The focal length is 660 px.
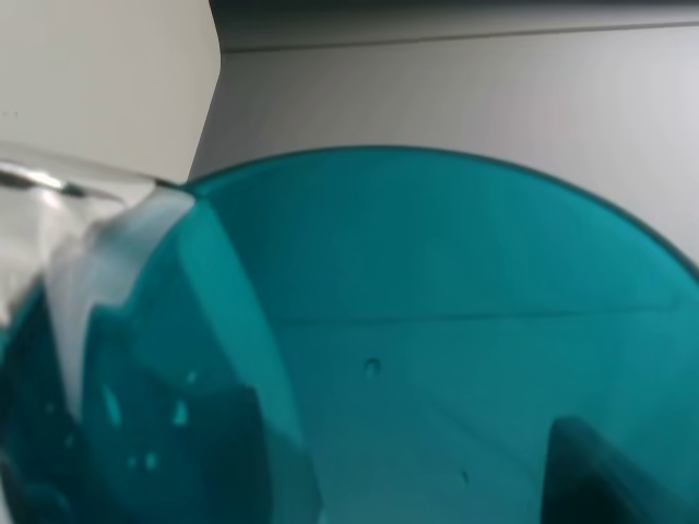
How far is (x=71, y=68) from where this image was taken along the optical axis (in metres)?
0.325

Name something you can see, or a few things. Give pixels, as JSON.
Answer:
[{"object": "teal cup", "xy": [437, 329]}]

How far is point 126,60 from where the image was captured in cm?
37.9

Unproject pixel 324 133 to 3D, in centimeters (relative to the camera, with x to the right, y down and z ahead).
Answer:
(-2.4, -11.5, 58.9)

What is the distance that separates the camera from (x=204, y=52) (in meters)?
0.503

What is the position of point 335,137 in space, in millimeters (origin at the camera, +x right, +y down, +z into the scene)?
(-14, -111, 585)

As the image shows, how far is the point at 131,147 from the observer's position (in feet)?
1.262

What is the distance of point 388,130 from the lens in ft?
1.898

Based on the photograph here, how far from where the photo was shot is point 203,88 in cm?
50.0

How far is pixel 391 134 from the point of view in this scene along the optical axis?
0.575m

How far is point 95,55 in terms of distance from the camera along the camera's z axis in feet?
1.137

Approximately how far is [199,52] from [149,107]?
102 millimetres
